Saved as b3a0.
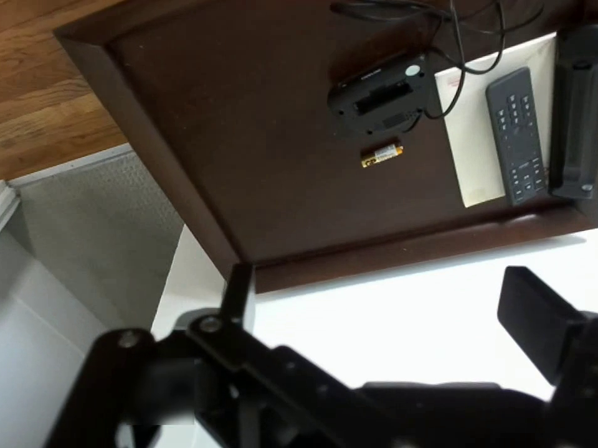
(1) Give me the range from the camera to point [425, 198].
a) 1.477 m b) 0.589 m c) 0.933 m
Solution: b
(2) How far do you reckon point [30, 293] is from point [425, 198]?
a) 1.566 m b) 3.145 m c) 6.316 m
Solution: a
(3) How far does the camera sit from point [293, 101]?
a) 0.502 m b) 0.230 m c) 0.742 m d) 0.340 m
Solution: a
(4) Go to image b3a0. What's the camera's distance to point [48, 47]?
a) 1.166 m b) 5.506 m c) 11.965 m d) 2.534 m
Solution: a
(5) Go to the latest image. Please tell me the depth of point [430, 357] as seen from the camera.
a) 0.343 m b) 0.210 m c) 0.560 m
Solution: c
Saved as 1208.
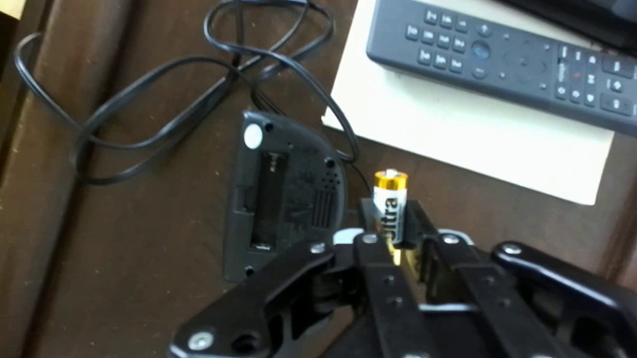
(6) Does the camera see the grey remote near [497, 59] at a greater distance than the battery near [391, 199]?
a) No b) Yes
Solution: b
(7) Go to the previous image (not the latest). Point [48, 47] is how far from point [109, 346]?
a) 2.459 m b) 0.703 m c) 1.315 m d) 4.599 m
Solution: c
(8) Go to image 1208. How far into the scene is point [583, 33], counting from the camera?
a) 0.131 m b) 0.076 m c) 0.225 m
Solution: c
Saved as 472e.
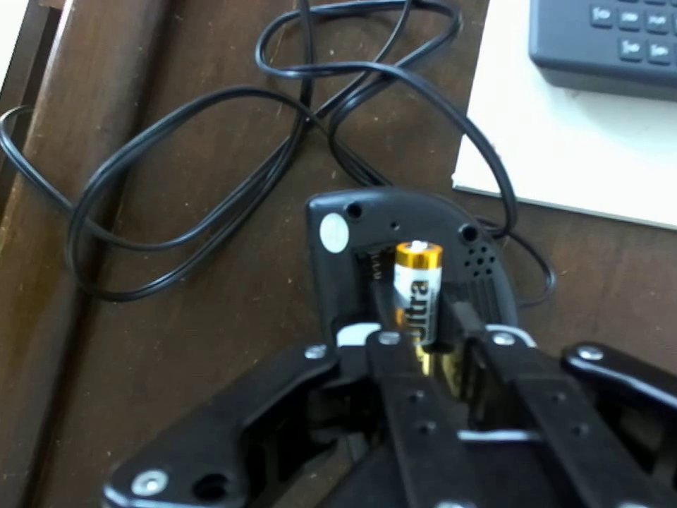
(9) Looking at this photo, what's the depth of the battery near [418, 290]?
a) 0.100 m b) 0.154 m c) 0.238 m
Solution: b
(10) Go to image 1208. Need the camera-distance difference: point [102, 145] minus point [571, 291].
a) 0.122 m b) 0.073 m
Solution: a
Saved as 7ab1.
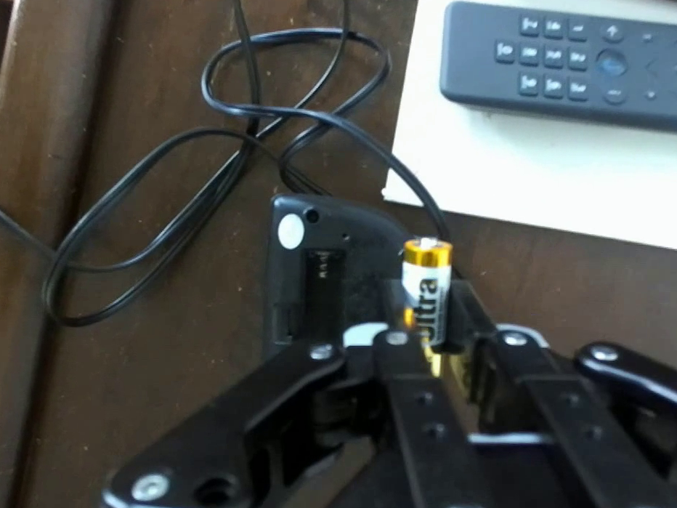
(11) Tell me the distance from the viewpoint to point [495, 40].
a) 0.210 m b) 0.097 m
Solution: a
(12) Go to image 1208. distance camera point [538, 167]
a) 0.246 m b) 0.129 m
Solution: a
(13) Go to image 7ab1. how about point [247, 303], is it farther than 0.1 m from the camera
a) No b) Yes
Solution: b
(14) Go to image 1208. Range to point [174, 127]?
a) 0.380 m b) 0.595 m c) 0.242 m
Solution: c
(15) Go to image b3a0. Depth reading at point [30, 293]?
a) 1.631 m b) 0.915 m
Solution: a
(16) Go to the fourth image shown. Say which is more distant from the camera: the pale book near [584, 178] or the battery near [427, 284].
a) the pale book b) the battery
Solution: a
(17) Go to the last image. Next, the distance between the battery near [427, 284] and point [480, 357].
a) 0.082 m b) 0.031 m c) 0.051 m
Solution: b
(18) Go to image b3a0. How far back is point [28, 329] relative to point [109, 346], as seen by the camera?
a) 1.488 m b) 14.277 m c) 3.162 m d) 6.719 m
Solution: a
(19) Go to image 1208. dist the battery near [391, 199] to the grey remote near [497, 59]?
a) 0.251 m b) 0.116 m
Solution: b
